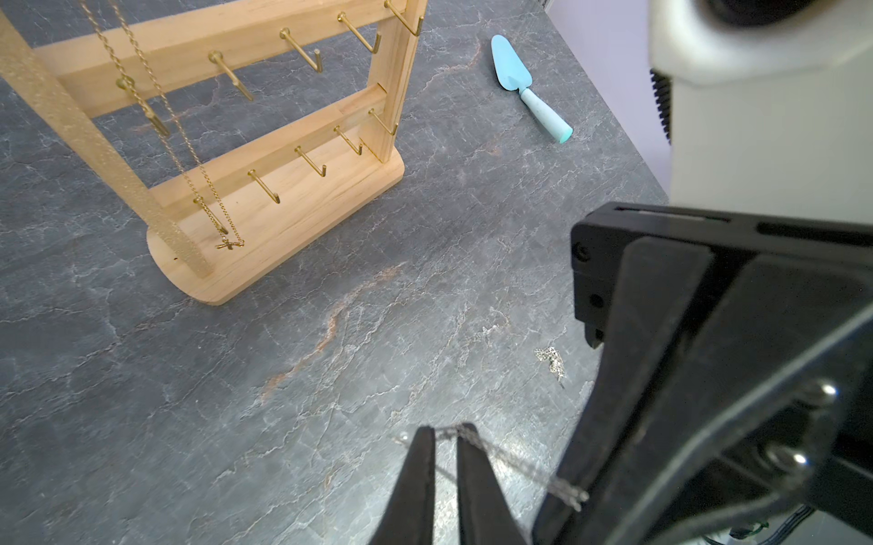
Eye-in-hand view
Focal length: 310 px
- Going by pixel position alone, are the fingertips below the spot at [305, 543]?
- No.
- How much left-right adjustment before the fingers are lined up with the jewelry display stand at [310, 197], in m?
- Maybe 0.133 meters left.
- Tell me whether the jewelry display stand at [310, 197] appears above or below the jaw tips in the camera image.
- The jewelry display stand at [310, 197] appears above the jaw tips in the camera image.
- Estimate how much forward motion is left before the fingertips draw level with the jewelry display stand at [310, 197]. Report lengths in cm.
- 25.2 centimeters forward.
